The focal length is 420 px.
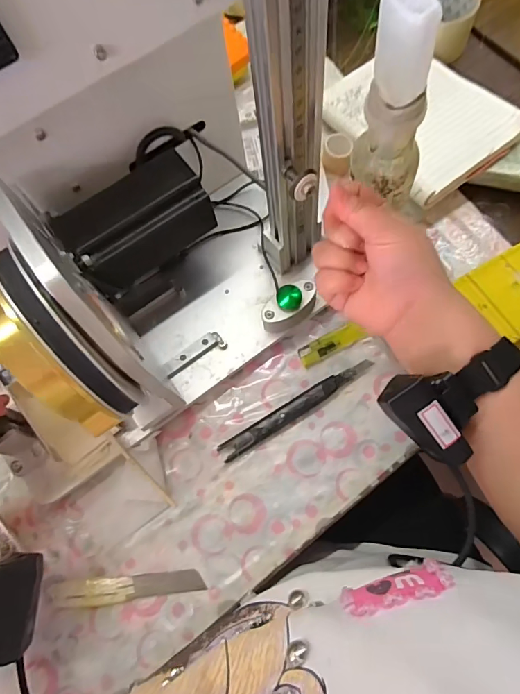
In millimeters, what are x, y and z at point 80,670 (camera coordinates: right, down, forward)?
(-148, 269, 332)

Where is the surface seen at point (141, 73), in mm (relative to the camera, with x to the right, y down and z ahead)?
(-88, -205, 355)

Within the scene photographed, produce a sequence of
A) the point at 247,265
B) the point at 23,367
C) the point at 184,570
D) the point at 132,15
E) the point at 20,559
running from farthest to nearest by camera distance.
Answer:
1. the point at 247,265
2. the point at 184,570
3. the point at 20,559
4. the point at 132,15
5. the point at 23,367

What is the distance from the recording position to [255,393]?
0.403 m

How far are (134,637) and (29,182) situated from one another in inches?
14.58

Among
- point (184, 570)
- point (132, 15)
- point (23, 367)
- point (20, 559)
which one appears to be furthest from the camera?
point (184, 570)

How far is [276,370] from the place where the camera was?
1.333ft

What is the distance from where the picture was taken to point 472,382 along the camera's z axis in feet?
0.889

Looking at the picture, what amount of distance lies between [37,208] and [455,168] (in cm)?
38.3

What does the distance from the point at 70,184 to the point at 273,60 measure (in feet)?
0.674

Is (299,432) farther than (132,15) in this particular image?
Yes

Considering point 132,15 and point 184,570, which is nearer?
point 132,15

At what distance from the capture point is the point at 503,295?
39.0 centimetres

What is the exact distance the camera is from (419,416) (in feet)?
0.876

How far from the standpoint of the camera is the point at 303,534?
0.354 meters

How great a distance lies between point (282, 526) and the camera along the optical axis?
14.11 inches

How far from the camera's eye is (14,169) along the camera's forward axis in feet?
1.076

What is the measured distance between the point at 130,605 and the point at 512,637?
307 millimetres

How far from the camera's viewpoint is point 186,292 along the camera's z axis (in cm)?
43.1

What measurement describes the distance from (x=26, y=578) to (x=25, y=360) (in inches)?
7.13

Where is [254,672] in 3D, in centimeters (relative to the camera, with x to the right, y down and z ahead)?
(-0.3, 18.0, 21.3)

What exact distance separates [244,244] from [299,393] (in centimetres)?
16.4

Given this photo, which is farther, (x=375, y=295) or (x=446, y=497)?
(x=446, y=497)
